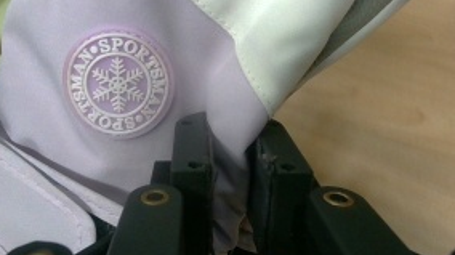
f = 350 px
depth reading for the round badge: 4 inches
